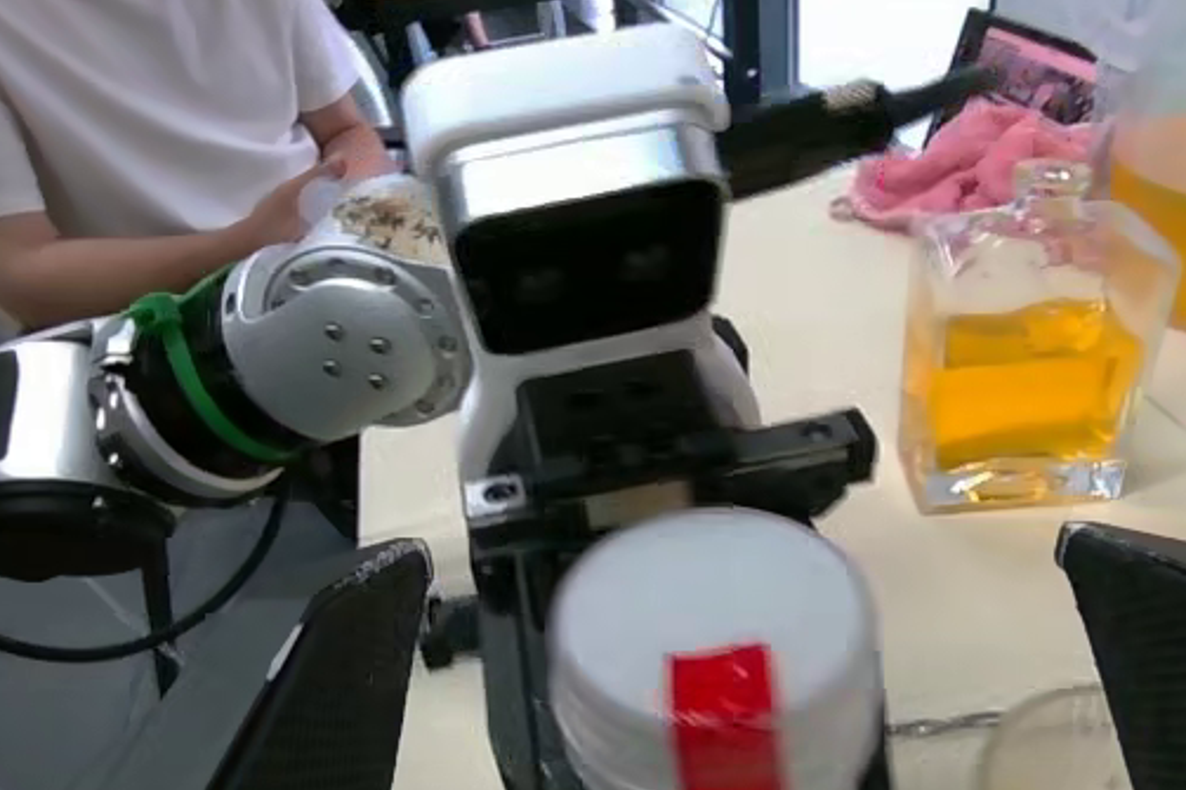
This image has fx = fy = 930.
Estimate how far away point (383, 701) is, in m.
0.09
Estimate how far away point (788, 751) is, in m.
0.09
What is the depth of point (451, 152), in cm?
12.7
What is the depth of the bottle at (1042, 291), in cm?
39.2
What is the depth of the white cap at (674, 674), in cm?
9.9
